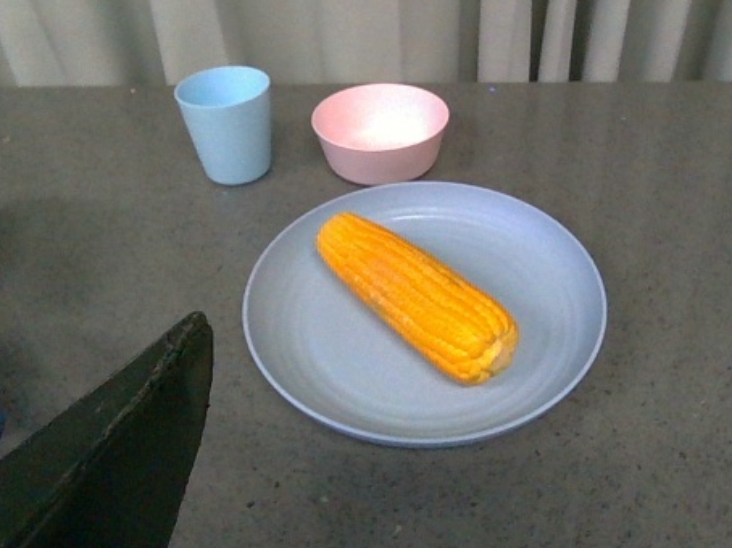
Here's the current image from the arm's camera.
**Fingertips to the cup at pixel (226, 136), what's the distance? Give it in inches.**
About 17.6 inches

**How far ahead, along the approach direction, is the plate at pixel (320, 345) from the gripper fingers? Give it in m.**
About 0.210 metres

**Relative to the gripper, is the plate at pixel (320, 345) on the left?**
Yes

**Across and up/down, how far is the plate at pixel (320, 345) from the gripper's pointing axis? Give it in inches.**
Left by 2.8 inches and down by 8.2 inches

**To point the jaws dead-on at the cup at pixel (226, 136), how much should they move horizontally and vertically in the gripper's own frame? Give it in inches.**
Left by 6.5 inches and down by 6.1 inches

